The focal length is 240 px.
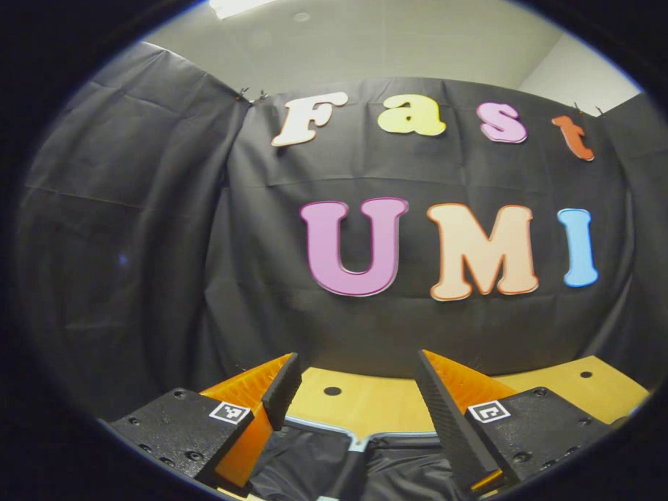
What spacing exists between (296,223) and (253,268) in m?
0.228

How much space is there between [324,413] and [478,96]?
1280 mm

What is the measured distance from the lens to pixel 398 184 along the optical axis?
62.3cm

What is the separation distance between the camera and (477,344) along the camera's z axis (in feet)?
1.758

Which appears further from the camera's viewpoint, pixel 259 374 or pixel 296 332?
pixel 296 332

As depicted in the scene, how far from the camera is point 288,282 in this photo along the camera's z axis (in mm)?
709

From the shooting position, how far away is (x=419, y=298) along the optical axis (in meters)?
0.588

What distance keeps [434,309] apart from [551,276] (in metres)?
0.402

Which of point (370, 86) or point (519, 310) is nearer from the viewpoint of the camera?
point (519, 310)

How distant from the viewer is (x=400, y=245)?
60.2 cm

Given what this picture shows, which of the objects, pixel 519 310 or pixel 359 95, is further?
pixel 359 95

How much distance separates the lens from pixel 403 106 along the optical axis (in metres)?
0.666

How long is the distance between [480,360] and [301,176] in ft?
2.854

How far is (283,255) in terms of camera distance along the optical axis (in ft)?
2.347

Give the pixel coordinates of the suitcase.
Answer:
[322,454]

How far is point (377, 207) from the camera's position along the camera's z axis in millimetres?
611

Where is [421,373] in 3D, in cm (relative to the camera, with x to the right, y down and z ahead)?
(5.1, 8.5, 11.5)

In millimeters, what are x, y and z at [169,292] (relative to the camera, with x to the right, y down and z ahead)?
(-558, 153, 629)
